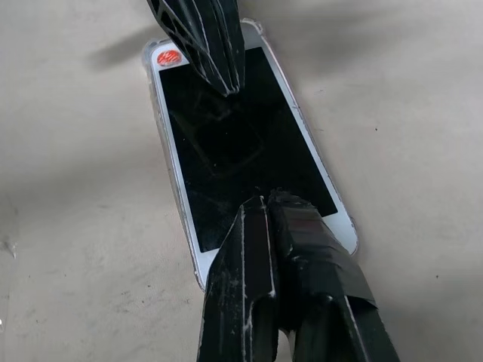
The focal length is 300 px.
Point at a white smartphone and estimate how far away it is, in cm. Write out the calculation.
Location: (242, 146)
Endpoints: (169, 169), (310, 132)
Apparent span = √((310 - 169)² + (169 - 132)²) = 146 px
Actual span ≈ 6.0 cm
Distance from the camera = focal length × actual span / apparent span = 300 × 6.0 / 146 = 12.3 cm
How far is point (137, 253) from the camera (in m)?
0.111
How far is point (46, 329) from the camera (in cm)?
10.2
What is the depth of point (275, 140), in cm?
12.3
